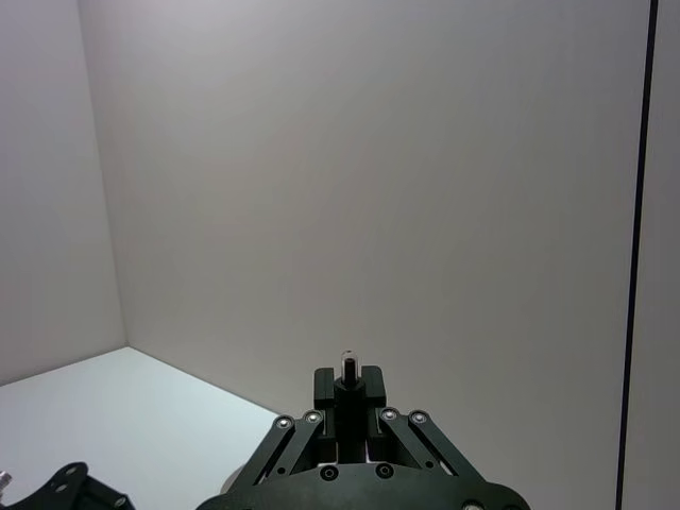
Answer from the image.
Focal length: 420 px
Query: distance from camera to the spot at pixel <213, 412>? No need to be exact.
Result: 66 centimeters
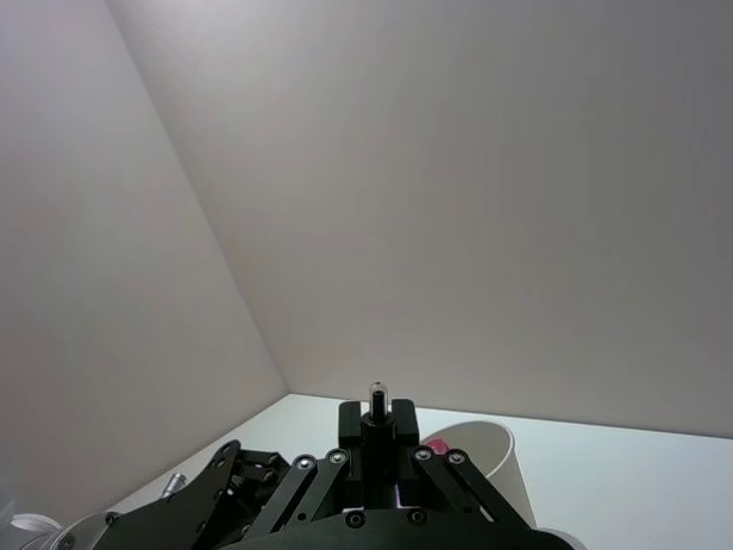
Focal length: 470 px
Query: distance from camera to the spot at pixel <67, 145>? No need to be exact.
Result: 86 centimeters
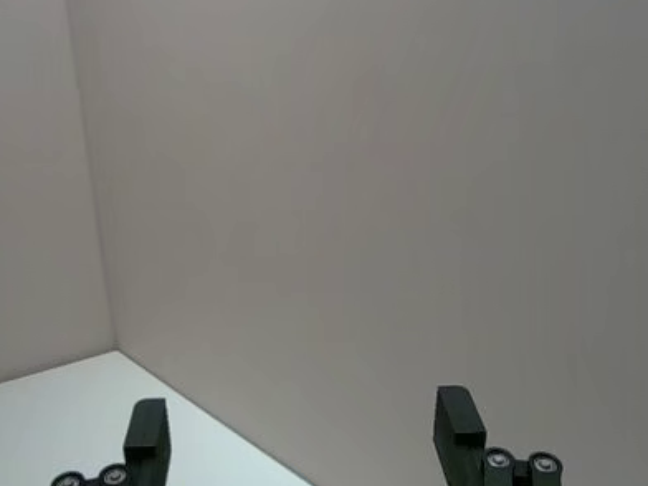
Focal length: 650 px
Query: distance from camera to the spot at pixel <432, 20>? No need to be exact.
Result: 36 centimeters
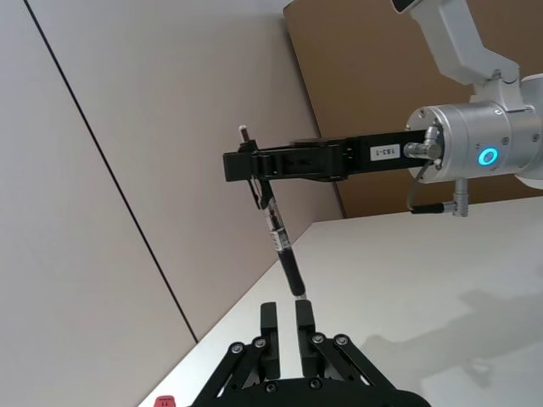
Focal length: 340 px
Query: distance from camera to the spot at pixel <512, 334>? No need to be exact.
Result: 34 centimeters
